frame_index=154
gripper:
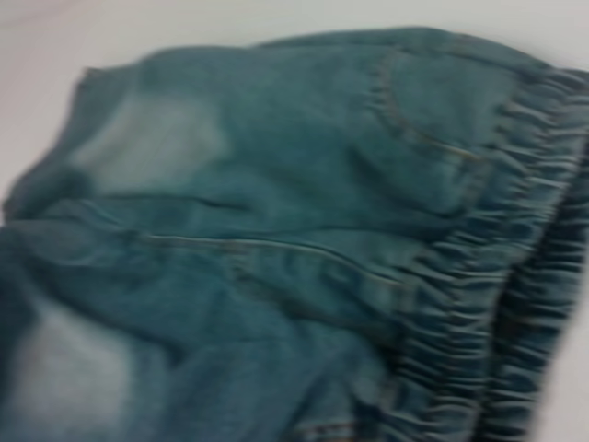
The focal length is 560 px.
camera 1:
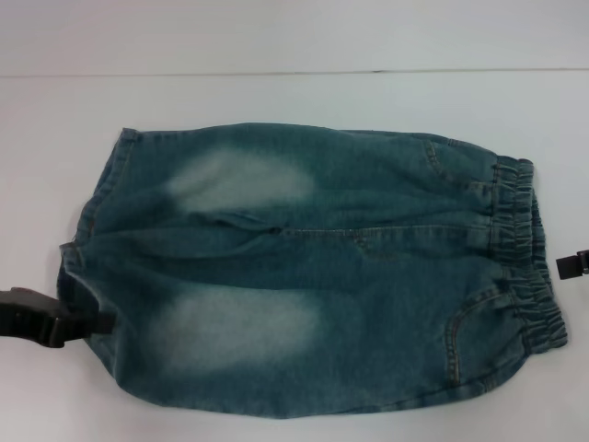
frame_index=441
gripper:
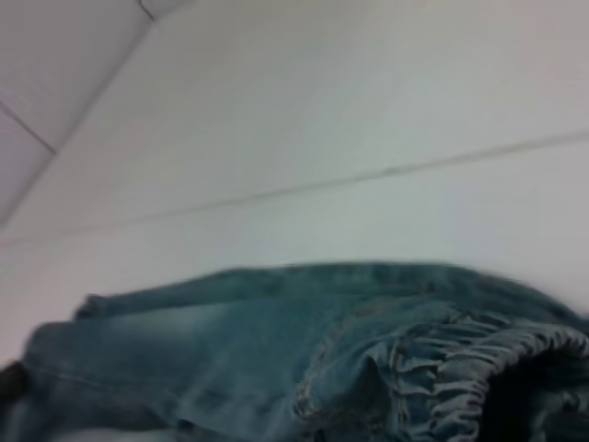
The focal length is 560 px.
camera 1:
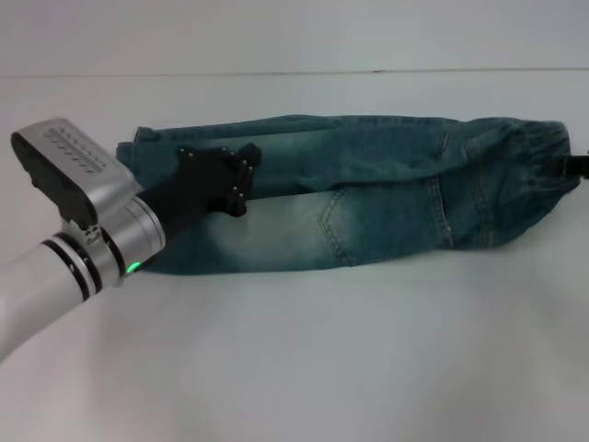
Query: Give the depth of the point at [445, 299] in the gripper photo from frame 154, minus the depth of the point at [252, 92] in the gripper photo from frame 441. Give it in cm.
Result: -43 cm
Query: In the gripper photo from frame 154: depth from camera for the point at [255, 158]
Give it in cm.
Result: 39 cm
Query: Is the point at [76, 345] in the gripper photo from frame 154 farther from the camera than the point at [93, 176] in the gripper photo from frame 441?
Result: Nope
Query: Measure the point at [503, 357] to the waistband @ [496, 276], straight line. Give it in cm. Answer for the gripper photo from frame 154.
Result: 4 cm
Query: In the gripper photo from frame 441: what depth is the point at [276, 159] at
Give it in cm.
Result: 56 cm
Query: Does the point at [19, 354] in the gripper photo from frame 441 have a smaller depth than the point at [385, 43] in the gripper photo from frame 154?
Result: Nope
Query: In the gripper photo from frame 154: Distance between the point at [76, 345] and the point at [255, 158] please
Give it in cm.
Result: 20 cm
